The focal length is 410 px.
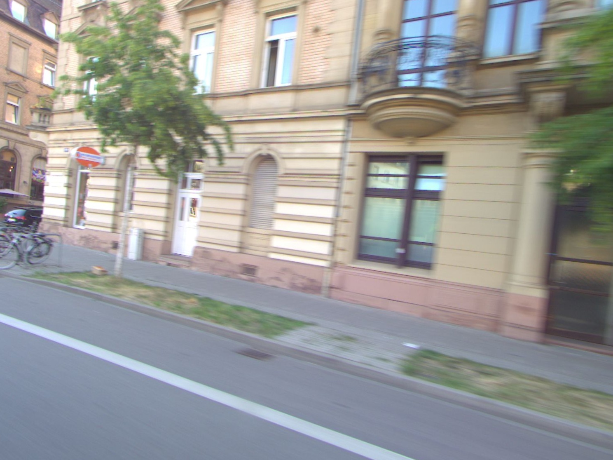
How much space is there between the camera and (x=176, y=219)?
44.5 ft

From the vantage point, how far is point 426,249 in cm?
945

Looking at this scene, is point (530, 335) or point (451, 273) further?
point (451, 273)

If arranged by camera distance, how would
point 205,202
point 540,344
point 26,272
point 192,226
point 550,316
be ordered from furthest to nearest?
1. point 192,226
2. point 205,202
3. point 26,272
4. point 550,316
5. point 540,344

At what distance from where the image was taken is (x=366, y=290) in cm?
961

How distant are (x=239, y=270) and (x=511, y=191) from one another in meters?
6.99

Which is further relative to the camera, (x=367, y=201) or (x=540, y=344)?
(x=367, y=201)

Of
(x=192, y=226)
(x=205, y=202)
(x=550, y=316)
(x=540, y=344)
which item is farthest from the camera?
(x=192, y=226)

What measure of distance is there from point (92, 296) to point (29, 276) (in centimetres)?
238

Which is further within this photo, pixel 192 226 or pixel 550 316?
pixel 192 226

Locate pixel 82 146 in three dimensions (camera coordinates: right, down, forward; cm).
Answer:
(-790, -282, 1401)

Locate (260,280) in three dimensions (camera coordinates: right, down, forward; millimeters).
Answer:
(-1274, 1333, 11078)

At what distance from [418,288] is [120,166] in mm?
11354

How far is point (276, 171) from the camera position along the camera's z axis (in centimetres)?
1171

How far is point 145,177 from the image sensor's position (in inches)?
538

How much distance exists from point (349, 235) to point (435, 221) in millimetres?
1973

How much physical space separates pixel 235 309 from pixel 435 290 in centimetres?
426

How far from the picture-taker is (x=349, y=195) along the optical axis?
10036mm

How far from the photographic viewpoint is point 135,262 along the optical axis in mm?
12859

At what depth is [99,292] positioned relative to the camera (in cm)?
799

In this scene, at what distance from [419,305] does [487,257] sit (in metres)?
1.68

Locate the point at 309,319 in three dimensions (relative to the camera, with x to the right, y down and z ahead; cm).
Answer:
(5, 164, 771)

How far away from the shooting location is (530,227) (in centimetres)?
797
